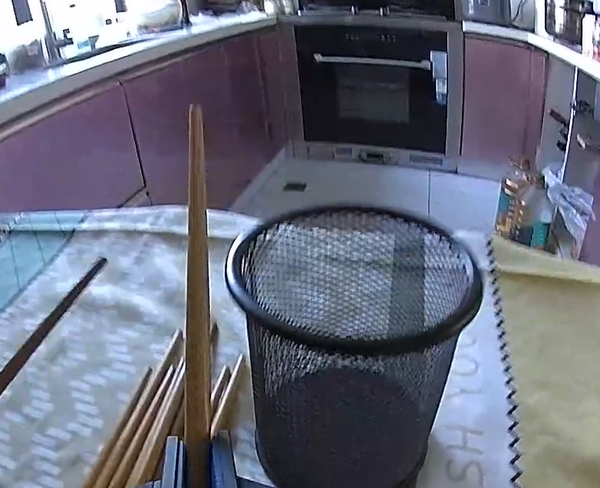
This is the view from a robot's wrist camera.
* **the spot at (6,185) range from camera (centimetres):** 75
* **the spot at (364,188) camera distance (centimetres):** 221
* **farther from viewpoint the spot at (28,332) vs the spot at (407,293):** spot at (28,332)
* **relative depth the spot at (35,8) wrt the spot at (398,377) (centimetres):** 136
* **3D distance between the spot at (364,188) and the spot at (407,293) (centimetres):** 207
